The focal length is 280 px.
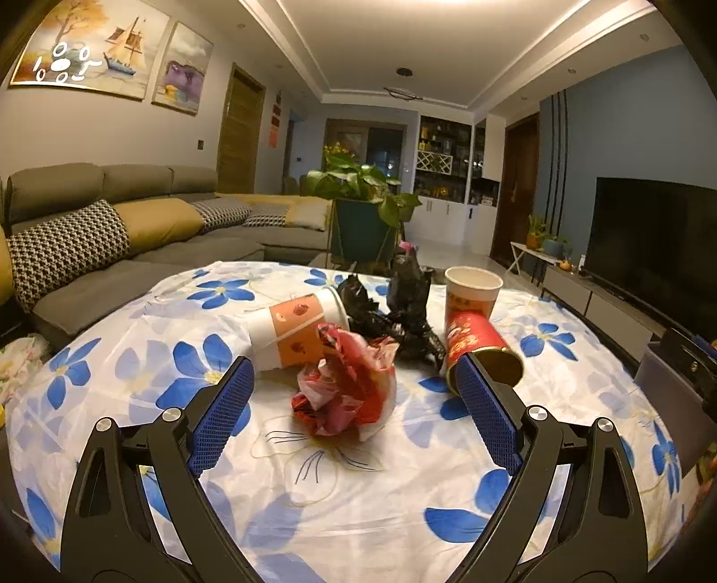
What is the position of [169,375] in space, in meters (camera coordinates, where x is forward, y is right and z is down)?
(0.183, -0.158, 0.075)

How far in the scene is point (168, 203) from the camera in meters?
1.358

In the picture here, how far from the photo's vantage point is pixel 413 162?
15.119 ft

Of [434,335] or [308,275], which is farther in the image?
[308,275]

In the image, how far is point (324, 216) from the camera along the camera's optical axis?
210.4cm

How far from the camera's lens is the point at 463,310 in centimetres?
28.8

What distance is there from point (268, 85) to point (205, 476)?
419.5 centimetres

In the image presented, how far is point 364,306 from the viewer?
27.8 cm

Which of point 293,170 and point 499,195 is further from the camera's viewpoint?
point 293,170

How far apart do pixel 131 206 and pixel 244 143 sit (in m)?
2.256

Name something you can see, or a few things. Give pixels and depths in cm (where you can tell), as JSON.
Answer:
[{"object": "black plastic bag", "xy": [395, 310]}, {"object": "red can", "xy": [482, 348], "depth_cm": 21.0}, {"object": "upright paper cup", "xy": [471, 292], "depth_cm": 27.9}, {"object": "flowered tablecloth", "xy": [359, 493], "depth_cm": 13.2}, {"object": "crumpled red wrapper", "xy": [347, 388], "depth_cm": 15.7}, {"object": "tipped paper cup", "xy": [296, 330], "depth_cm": 21.7}]

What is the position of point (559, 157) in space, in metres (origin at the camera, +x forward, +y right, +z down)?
(2.227, 2.320, -1.469)

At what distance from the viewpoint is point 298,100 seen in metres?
4.027

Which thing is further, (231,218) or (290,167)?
(290,167)

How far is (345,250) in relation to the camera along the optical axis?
687 millimetres

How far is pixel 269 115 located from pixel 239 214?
2.283m

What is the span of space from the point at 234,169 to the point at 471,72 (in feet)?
10.972

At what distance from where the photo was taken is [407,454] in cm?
16.5
